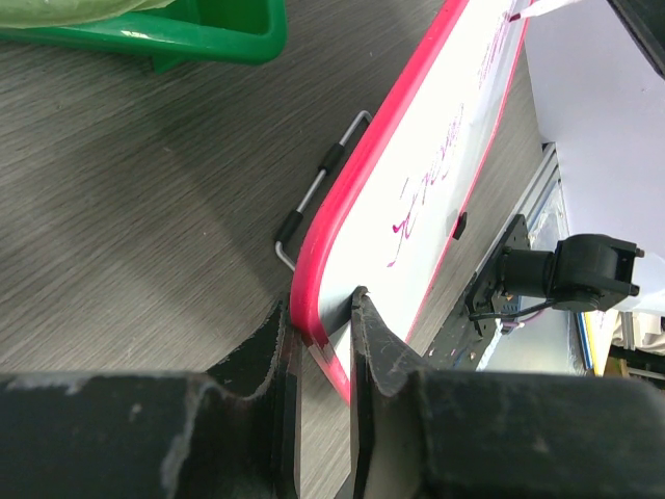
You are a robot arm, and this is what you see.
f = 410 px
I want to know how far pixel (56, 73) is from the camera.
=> ~18.7 cm
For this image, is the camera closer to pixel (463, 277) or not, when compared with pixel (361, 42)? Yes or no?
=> No
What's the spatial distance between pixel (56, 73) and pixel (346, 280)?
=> ~17.2 cm
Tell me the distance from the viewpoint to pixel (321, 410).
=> ~32.8 cm
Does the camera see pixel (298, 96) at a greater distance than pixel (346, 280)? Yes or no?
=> Yes
